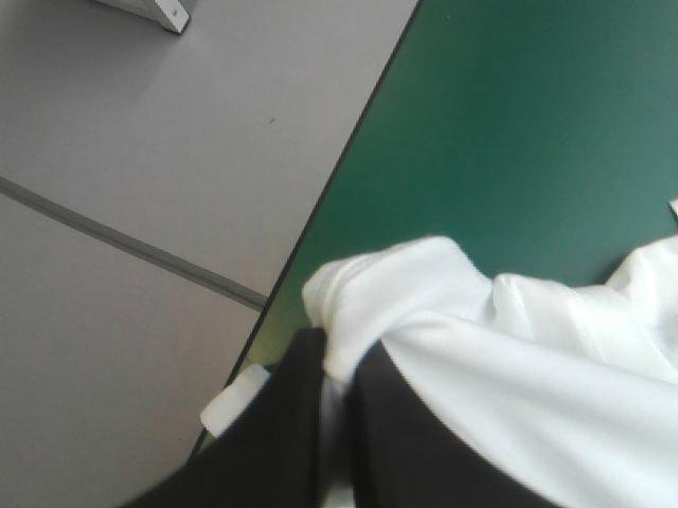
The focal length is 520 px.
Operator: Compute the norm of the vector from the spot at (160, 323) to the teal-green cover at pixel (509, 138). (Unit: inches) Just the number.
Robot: 8.1
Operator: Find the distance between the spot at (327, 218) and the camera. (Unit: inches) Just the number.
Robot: 10.4
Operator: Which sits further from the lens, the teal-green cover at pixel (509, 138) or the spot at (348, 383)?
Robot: teal-green cover at pixel (509, 138)
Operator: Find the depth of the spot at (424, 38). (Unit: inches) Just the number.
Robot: 11.2
